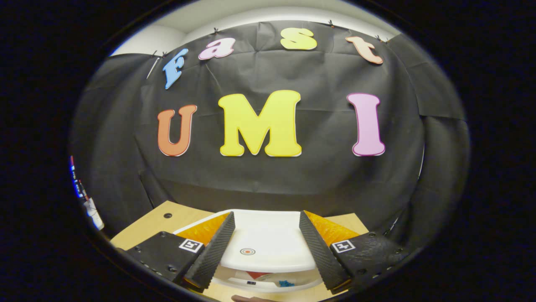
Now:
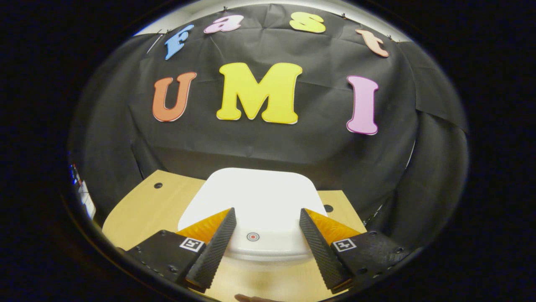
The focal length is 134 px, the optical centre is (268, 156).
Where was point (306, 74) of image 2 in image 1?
[305, 100]
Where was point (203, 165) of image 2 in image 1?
[211, 200]
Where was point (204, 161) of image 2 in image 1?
[212, 196]
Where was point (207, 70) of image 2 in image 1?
[207, 102]
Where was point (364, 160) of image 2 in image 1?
[374, 181]
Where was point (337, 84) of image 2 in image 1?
[337, 106]
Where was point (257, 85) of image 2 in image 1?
[257, 118]
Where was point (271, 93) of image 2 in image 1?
[271, 125]
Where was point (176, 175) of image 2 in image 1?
[185, 207]
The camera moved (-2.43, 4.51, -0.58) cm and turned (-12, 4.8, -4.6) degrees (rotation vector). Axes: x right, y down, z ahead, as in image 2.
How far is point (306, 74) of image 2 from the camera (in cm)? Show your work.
In image 1: (305, 100)
Lens distortion: too large to triangulate
Depth by eye ≈ 43.6 cm
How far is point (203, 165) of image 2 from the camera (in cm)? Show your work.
In image 1: (211, 200)
Lens distortion: too large to triangulate
Depth by eye ≈ 63.8 cm
